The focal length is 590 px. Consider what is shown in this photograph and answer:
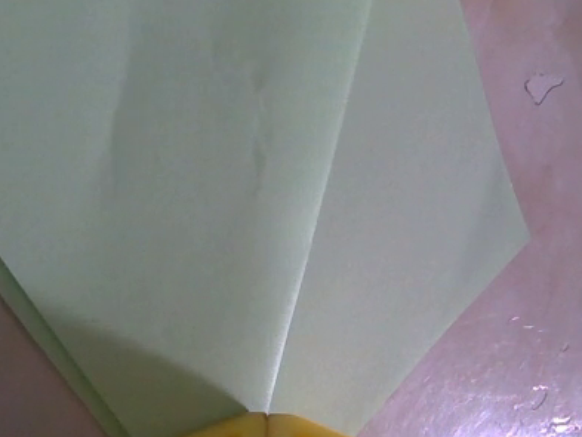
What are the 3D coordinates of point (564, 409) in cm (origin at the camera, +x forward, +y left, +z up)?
(16.4, -7.6, -5.3)

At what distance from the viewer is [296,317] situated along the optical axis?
0.318ft

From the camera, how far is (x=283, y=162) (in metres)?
0.092

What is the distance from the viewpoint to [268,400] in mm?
95

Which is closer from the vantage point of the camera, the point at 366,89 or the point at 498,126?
the point at 366,89

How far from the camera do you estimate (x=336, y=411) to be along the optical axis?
0.105 meters

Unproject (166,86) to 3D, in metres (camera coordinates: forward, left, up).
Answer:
(0.078, 0.017, 0.018)

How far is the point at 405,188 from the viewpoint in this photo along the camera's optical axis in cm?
11.2

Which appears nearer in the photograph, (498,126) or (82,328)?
(82,328)

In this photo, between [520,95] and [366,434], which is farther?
[520,95]

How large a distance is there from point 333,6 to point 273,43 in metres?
0.014

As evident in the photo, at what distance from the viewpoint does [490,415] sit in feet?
0.457

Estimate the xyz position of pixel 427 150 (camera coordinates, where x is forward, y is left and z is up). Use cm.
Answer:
(11.4, -2.6, 1.3)

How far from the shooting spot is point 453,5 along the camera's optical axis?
0.116 metres

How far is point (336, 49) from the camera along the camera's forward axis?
0.097 m

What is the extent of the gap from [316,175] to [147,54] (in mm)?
34

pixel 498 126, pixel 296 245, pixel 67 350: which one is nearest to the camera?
pixel 67 350

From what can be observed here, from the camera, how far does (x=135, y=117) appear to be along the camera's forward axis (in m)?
0.076

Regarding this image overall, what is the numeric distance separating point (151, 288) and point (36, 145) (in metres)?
0.024

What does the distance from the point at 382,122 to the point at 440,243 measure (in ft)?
0.098

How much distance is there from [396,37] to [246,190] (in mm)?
42

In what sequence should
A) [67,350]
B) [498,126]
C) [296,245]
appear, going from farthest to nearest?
[498,126], [296,245], [67,350]

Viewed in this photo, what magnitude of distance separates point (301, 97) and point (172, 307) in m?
0.039
